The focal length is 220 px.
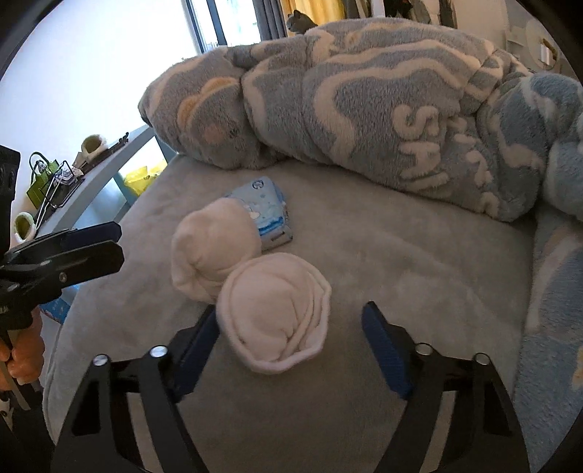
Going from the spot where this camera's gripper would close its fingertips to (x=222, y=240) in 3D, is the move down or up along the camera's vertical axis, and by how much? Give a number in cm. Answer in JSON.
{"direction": "up", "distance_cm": 3.9}

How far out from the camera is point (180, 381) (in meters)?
0.062

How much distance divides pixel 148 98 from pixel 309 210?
9.57 inches

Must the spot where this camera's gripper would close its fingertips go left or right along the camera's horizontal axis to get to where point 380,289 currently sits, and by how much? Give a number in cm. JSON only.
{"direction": "right", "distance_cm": 5.7}

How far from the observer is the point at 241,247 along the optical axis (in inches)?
4.79

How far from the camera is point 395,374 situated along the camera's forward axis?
66mm

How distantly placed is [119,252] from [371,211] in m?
0.187

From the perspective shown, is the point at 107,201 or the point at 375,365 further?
the point at 107,201

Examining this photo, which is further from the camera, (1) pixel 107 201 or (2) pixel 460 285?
(1) pixel 107 201

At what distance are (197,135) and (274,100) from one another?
0.300 ft

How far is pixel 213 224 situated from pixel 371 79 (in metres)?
0.178

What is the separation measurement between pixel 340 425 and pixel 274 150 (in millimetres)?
250

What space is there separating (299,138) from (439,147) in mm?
129

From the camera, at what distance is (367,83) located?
148 millimetres

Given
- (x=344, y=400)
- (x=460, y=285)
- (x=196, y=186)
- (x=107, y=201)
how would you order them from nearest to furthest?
(x=344, y=400) < (x=460, y=285) < (x=196, y=186) < (x=107, y=201)

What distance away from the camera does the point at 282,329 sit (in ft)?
0.322

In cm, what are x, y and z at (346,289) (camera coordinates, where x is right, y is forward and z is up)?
(3.6, 13.8, -2.8)

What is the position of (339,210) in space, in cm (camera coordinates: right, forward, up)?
(4.1, 18.7, 3.0)

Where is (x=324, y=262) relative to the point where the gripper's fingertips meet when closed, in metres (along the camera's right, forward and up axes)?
(0.023, 0.025, 0.024)

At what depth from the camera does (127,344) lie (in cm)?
11.9

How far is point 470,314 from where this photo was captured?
108mm

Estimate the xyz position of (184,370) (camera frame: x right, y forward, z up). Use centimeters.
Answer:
(-3.9, 6.6, -4.6)

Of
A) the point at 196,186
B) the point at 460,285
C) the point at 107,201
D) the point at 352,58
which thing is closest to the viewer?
the point at 460,285

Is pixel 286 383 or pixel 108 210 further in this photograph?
pixel 108 210

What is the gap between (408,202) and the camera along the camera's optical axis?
18.4 cm

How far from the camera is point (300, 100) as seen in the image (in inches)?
6.79

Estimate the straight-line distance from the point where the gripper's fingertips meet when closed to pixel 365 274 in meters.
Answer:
0.054
